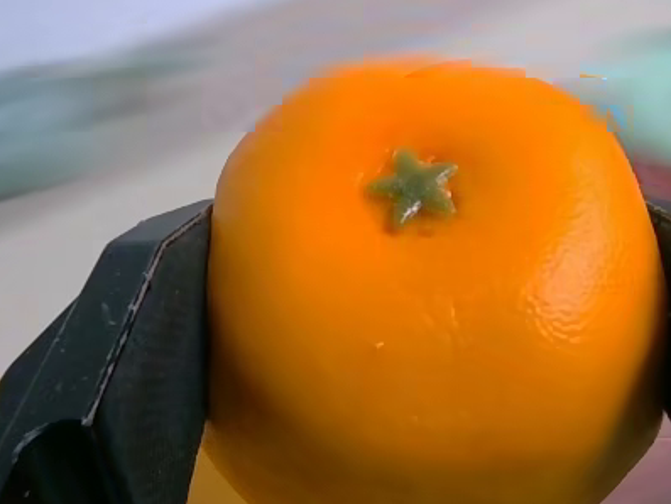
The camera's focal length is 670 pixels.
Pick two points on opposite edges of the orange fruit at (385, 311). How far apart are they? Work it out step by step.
Actual size ≈ 5.4 cm
Opposite edges: (212, 306), (662, 320)
Size in pixels = √((662 - 212)² + (320 - 306)²) = 450 px
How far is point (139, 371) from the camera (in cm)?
6.5
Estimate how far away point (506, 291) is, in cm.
7.2
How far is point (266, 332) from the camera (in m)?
0.075
